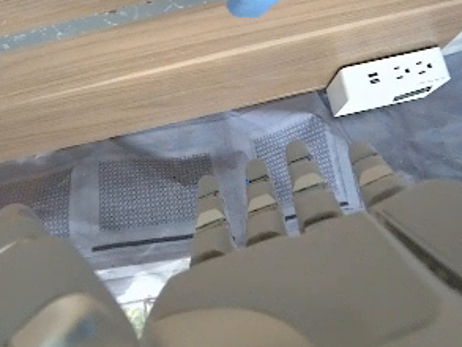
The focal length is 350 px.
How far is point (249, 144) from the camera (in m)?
0.551
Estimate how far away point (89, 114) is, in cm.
44.7
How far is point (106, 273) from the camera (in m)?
0.462
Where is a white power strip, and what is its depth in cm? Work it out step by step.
Position in the image: (390, 81)
Edge pixels: (383, 59), (393, 104)
Size in pixels = √((393 − 383)² + (104 − 59)²) = 46 px
True size ≈ 6.4 cm
Distance = focal length × true size ÷ size in pixels = 350 × 6.4 ÷ 46 = 48.7 cm
